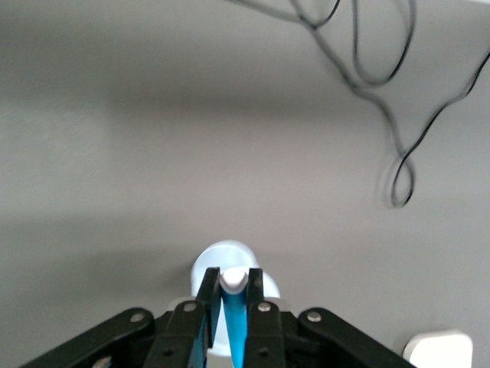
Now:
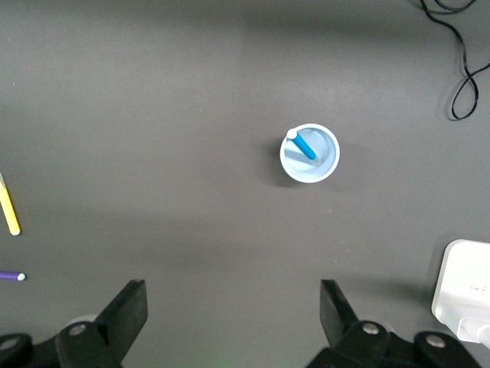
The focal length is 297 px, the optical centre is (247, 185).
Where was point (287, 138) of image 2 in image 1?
hidden
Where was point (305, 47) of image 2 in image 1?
[205, 133]
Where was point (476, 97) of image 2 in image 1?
[413, 177]
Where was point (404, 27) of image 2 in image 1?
[327, 102]
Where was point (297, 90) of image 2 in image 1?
[202, 193]
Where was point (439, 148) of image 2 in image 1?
[382, 240]
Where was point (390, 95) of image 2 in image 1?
[322, 185]
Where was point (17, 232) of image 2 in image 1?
out of view
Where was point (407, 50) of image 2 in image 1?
[334, 129]
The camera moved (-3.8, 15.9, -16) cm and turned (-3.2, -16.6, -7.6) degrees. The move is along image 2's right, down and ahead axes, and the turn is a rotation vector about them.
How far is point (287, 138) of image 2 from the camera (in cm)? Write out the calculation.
Same point in image 1: hidden, so can't triangulate
Estimated depth: about 45.3 cm
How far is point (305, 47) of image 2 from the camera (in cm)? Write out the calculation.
Same point in image 1: (205, 133)
Lens distortion: small
With the camera's turn undone = (205, 133) rotated by (3.2, 16.6, 7.6) degrees = (300, 116)
Parallax in y = 116 - 47 = 69 px
Pixels from centre = 116 - 185 = -69 px
Depth = (focal length * move down - pixels from centre * move ahead) / parallax = (297 * 15.9 - (-69) * (-16)) / 69 = (4722.3 - 1104) / 69 = 3618.3 / 69 = 52.4 cm
